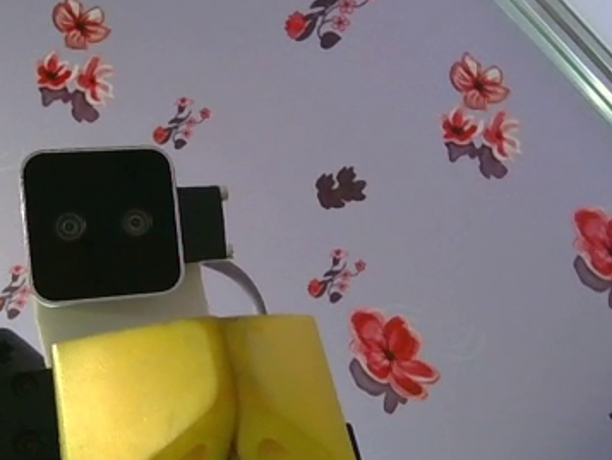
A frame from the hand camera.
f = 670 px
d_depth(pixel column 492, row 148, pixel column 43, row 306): 624 mm
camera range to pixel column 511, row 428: 744 mm
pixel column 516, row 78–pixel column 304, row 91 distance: 244 mm
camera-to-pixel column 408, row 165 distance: 785 mm
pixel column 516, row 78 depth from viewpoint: 814 mm
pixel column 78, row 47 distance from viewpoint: 775 mm
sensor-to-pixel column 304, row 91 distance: 789 mm
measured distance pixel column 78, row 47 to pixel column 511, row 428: 655 mm
